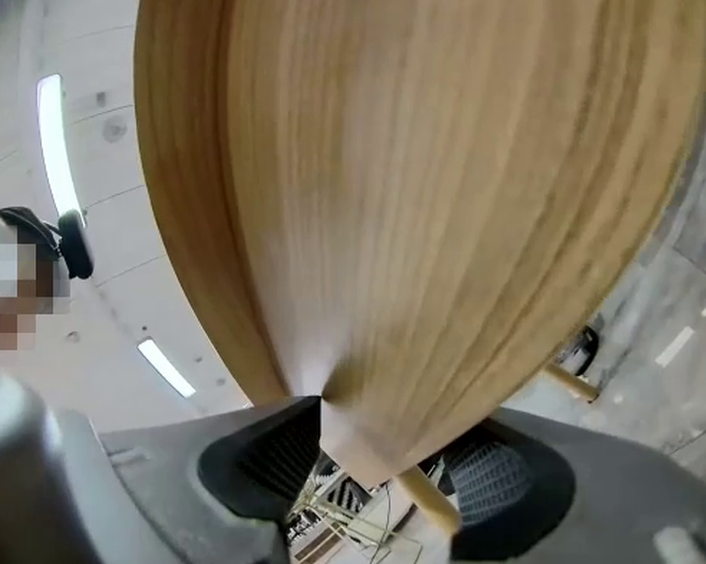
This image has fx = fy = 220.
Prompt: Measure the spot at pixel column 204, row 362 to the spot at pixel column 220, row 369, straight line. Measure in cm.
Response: 31.1 cm

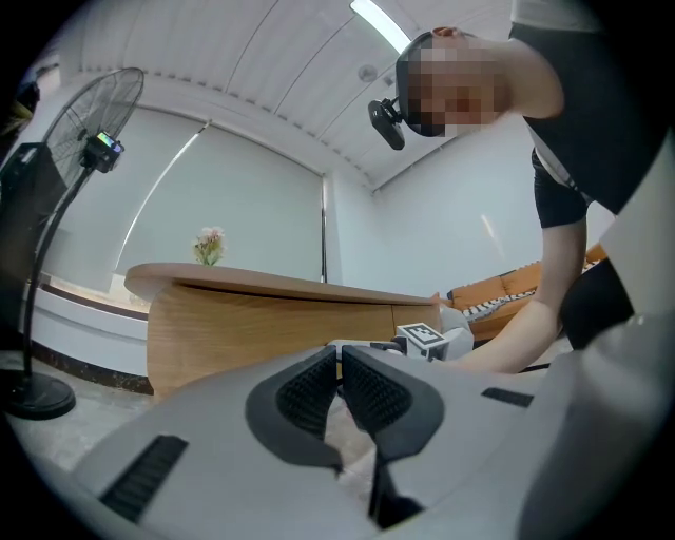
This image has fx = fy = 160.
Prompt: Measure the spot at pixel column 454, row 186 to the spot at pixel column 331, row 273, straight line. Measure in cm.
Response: 200.5 cm

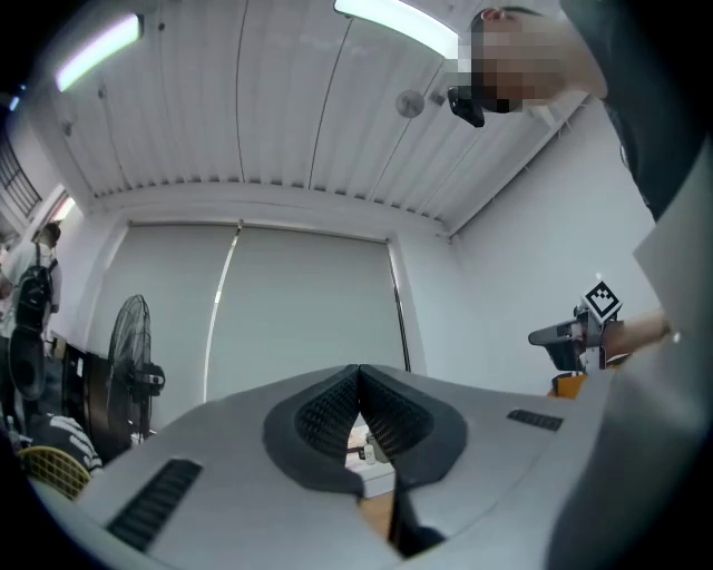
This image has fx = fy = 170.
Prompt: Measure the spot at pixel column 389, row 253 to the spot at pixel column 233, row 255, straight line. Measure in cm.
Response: 169.9 cm

